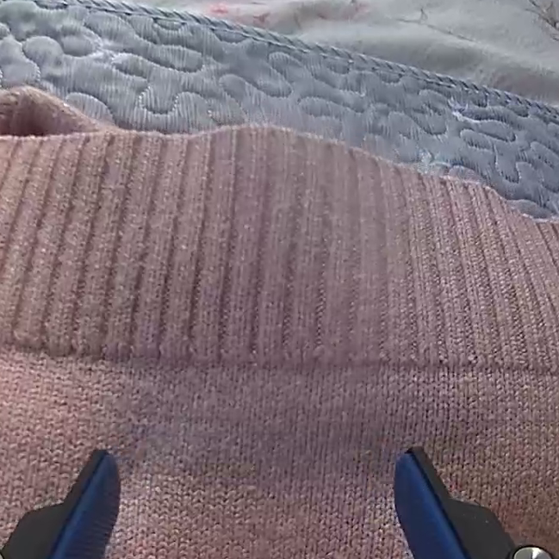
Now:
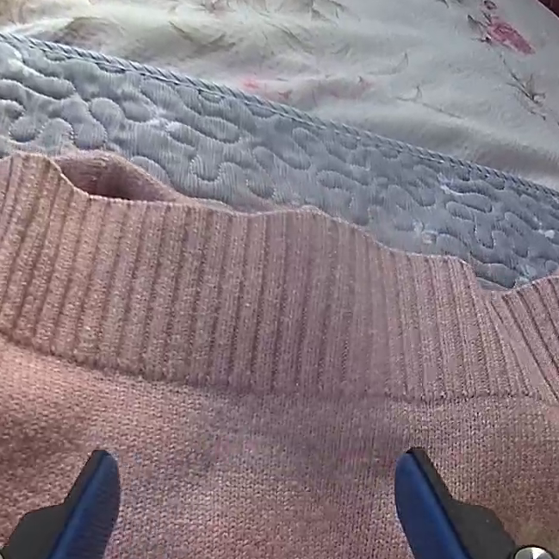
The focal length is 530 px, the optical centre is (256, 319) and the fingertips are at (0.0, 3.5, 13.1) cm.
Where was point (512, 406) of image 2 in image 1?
[552, 387]
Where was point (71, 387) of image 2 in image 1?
out of view
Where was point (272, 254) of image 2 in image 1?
[217, 180]
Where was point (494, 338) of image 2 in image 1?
[531, 294]
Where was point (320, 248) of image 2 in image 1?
[282, 170]
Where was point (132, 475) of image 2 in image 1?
[23, 481]
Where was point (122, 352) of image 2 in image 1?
[20, 322]
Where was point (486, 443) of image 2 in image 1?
[523, 433]
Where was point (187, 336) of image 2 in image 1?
[103, 295]
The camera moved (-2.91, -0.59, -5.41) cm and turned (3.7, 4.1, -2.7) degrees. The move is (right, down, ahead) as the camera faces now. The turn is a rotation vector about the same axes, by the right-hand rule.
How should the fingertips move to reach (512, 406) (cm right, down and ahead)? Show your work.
Match in image 1: (552, 387)
Lens distortion: too large to triangulate
Estimated depth ≈ 20.2 cm
Right of the camera ≈ 10.7 cm
Down from the camera ≈ 3.7 cm
From the fingertips = (right, down, depth) − fingertips = (10.7, 3.7, 20.2) − (0.0, 3.5, 13.1) = (10.7, 0.2, 7.1) cm
Would the fingertips close on that exact spot? no
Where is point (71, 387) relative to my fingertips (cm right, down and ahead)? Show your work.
Match in image 1: out of view, so can't triangulate
Estimated depth ≈ 17.4 cm
Right of the camera ≈ -6.4 cm
Down from the camera ≈ 2.3 cm
From the fingertips = (right, down, depth) − fingertips = (-6.4, 2.3, 17.4) − (0.0, 3.5, 13.1) = (-6.4, -1.2, 4.3) cm
Would the fingertips close on that exact spot? no
